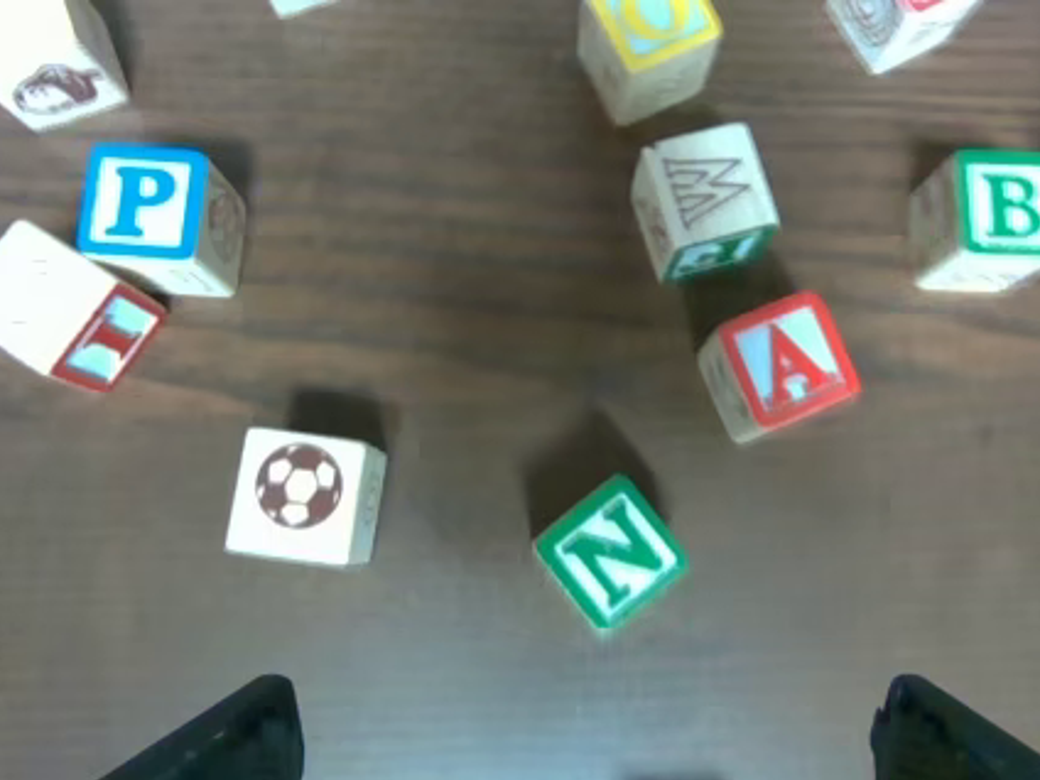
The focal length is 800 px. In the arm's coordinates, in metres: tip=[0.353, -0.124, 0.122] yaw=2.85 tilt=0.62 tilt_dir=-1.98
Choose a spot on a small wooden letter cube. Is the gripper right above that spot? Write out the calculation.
Small wooden letter cube: pixel (312, 477)
Where the gripper would land: (541, 636)
Offset right in the picture ≈ -0.057 m
Offset up in the picture ≈ 0.041 m
Picture right, in the arm's axes = (cos(yaw), sin(yaw)) = (cos(2.85), sin(2.85)) = (-0.958, 0.287)
Picture up, in the arm's axes = (-sin(yaw), cos(yaw)) = (-0.287, -0.958)
Move = offset right * picture right + offset up * picture up = -0.057 * (-0.958, 0.287) + 0.041 * (-0.287, -0.958) = (0.043, -0.056) m
New position = tip + move = (0.353, -0.124) + (0.043, -0.056) = (0.396, -0.180) m
Length of the move = sqrt(0.043^2 + (-0.056)^2) = 0.071 m
Lined up (within 0.02 m)? 0.071 >= 0.02, so no
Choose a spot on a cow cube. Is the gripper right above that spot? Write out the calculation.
Cow cube: pixel (33, 52)
Where the gripper would land: (541, 636)
Offset right in the picture ≈ -0.137 m
Offset up in the picture ≈ 0.152 m
Picture right, in the arm's axes = (cos(yaw), sin(yaw)) = (cos(2.85), sin(2.85)) = (-0.958, 0.287)
Picture up, in the arm's axes = (-sin(yaw), cos(yaw)) = (-0.287, -0.958)
Move = offset right * picture right + offset up * picture up = -0.137 * (-0.958, 0.287) + 0.152 * (-0.287, -0.958) = (0.088, -0.185) m
New position = tip + move = (0.353, -0.124) + (0.088, -0.185) = (0.441, -0.309) m
Length of the move = sqrt(0.088^2 + (-0.185)^2) = 0.205 m
Lined up (within 0.02 m)? 0.205 >= 0.02, so no
